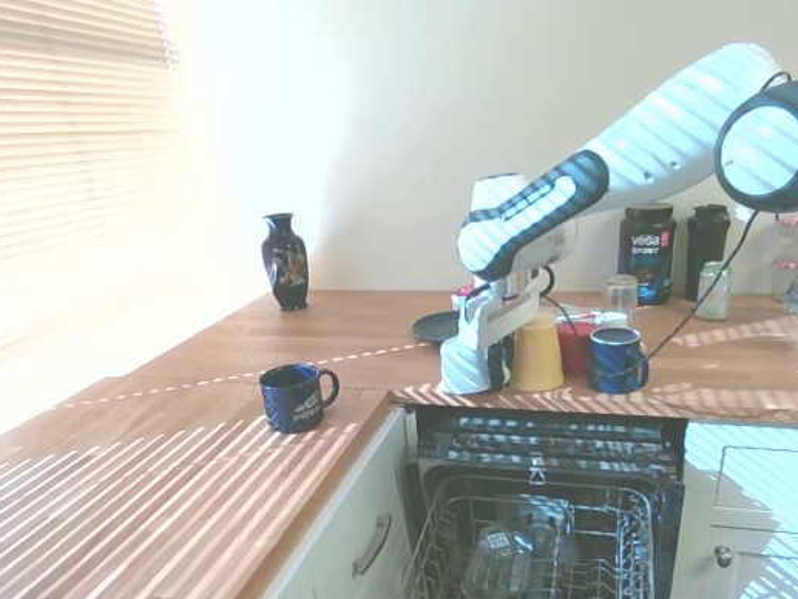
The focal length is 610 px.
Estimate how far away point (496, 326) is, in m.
0.981
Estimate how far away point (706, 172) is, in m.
0.641
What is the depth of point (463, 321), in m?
0.946
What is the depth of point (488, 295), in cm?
95.8
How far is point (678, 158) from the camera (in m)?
0.628
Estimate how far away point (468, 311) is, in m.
0.934
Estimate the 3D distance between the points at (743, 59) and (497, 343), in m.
0.537
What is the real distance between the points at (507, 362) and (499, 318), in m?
0.099
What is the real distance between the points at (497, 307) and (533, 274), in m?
0.091
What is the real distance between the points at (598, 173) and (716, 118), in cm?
12.7
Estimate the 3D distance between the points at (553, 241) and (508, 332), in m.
0.219
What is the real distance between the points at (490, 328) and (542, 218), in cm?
26.5
